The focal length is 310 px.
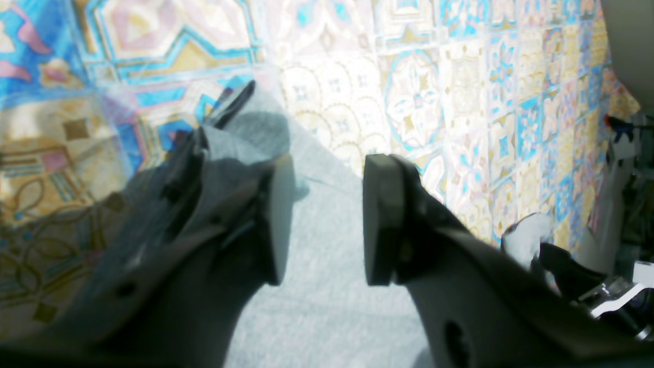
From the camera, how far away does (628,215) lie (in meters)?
1.069

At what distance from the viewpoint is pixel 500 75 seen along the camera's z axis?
0.367m

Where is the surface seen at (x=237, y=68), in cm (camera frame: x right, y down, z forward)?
(-4.8, -6.2, 17.0)

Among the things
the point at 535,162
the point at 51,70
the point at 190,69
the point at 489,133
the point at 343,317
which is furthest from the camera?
the point at 535,162

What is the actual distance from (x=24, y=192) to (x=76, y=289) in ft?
0.148

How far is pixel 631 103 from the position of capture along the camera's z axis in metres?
0.875

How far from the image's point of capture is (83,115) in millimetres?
132

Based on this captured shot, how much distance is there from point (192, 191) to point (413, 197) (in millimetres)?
100

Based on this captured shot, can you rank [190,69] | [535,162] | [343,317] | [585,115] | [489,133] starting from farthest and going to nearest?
[585,115] > [535,162] > [489,133] > [343,317] > [190,69]

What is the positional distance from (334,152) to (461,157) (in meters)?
0.179

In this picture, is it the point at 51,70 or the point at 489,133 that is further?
the point at 489,133

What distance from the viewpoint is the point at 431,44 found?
0.275 meters

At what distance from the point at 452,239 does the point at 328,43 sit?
0.174 metres

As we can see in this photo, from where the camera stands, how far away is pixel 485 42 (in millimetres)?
335

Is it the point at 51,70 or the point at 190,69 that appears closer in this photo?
the point at 51,70

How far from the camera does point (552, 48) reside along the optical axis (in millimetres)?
461

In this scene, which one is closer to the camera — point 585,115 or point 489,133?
point 489,133

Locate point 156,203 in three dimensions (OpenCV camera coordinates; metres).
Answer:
(-0.076, 0.009, 0.139)

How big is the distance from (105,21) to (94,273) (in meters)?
0.108

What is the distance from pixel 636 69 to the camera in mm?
737

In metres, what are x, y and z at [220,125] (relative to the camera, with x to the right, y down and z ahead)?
(-0.053, -0.029, 0.156)

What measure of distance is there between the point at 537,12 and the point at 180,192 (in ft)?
1.661

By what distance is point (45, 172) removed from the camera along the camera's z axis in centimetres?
12.6
